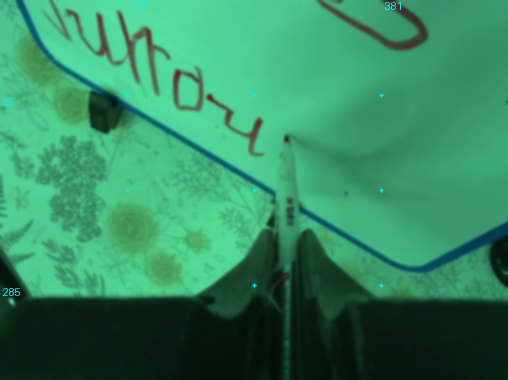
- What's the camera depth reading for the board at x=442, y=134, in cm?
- 13.5 cm.
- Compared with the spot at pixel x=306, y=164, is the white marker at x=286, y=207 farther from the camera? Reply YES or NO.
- NO.
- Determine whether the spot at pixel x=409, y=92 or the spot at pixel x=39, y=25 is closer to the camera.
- The spot at pixel x=409, y=92.
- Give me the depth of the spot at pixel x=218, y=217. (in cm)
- 27.8 cm.
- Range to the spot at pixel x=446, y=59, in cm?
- 11.3 cm.
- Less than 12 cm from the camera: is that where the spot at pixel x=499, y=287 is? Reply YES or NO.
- NO.
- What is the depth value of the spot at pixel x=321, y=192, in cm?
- 20.9 cm.
